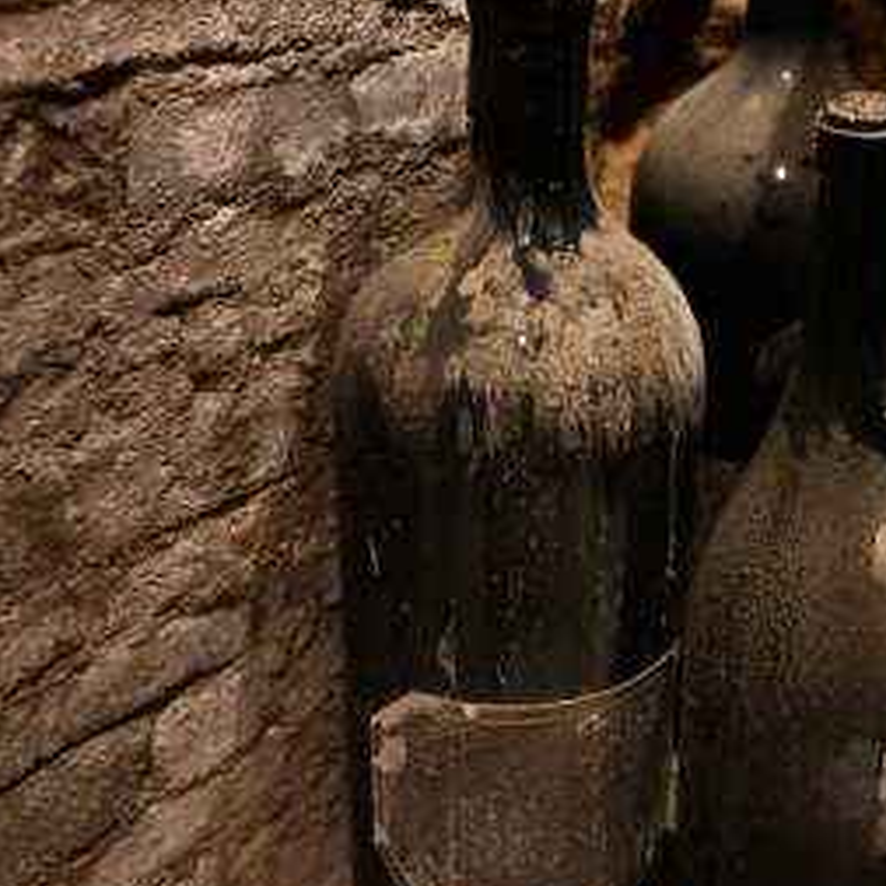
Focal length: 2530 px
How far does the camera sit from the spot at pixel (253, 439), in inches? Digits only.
46.4
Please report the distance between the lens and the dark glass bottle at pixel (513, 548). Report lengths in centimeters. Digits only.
113.9
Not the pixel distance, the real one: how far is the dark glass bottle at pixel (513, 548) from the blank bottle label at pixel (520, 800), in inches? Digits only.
5.1
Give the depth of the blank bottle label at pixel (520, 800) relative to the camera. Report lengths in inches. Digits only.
46.8
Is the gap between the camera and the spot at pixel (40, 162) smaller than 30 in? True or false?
false
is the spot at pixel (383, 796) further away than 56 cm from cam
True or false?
true
